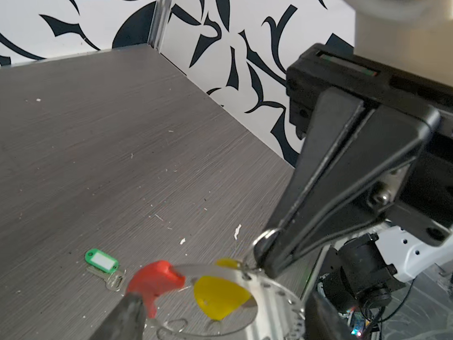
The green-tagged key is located 36 cm from the end effector's fingertips.
